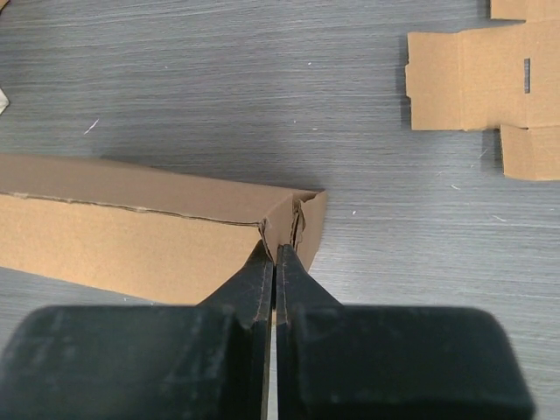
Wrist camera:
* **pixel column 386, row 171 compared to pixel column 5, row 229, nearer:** Pixel column 5, row 229.
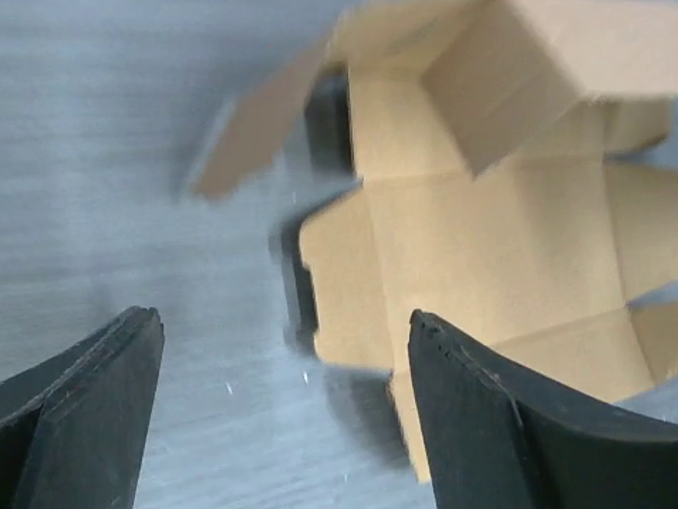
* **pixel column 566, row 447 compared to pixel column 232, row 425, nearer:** Pixel column 566, row 447.
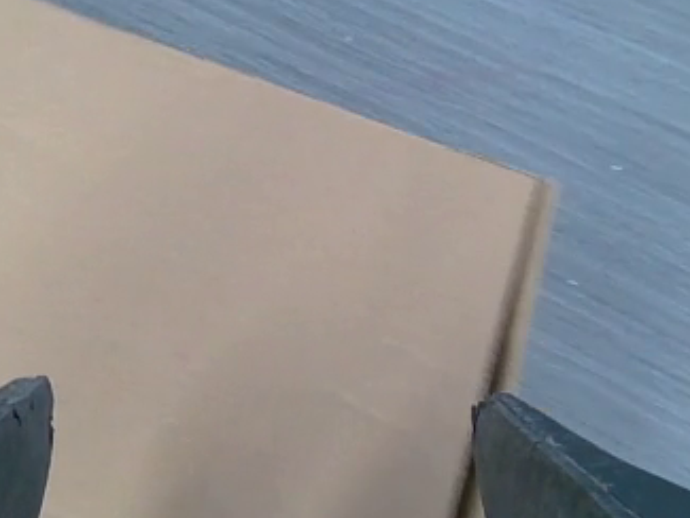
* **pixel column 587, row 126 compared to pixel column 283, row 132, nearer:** Pixel column 283, row 132.
